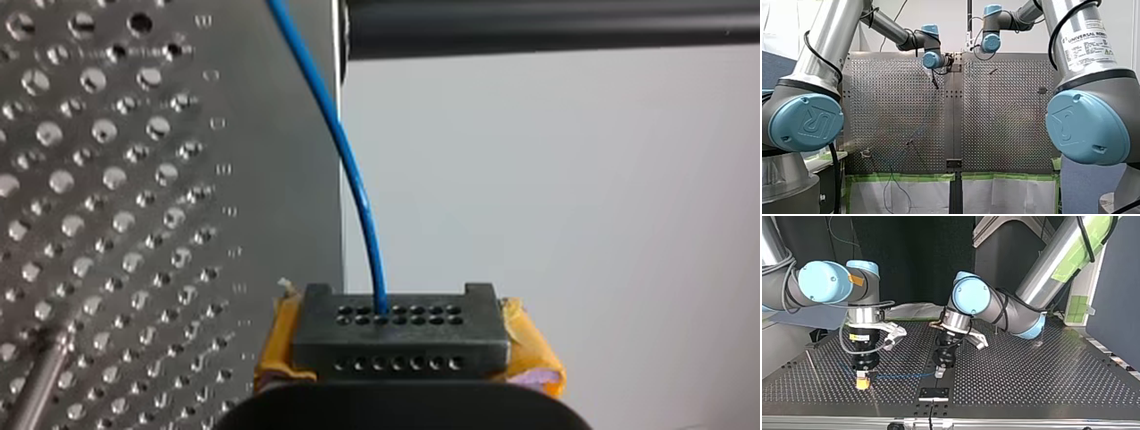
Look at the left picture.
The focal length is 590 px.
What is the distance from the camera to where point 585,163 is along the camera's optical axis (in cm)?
104.8

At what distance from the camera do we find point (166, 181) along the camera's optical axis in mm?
248

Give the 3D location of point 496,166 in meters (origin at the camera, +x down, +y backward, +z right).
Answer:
(-0.082, -1.008, 0.201)

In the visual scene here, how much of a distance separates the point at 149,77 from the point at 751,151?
1.203 meters

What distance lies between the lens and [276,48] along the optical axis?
0.234 meters

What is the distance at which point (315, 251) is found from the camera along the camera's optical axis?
27.6 cm

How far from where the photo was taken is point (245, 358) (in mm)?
293

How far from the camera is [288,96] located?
0.243 meters

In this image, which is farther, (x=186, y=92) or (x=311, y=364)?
(x=186, y=92)

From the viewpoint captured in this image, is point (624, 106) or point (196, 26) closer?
point (196, 26)

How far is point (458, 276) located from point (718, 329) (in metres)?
0.672

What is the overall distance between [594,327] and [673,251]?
22.0cm

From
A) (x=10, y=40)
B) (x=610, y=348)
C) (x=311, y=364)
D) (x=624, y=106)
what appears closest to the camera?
(x=311, y=364)

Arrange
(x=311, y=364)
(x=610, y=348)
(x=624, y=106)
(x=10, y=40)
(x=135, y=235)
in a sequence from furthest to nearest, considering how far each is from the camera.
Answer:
(x=610, y=348) → (x=624, y=106) → (x=135, y=235) → (x=10, y=40) → (x=311, y=364)

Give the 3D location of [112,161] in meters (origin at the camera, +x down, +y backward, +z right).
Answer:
(-0.021, -0.240, -0.107)

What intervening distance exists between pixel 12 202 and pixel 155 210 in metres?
0.053

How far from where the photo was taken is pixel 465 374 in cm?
10.8

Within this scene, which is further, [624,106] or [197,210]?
[624,106]

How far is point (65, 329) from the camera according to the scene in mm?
267

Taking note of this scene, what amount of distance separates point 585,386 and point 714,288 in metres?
0.347

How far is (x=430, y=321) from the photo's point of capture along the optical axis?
0.374ft

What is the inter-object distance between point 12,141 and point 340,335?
186mm

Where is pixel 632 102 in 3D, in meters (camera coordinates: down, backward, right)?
(-0.193, -1.016, 0.433)
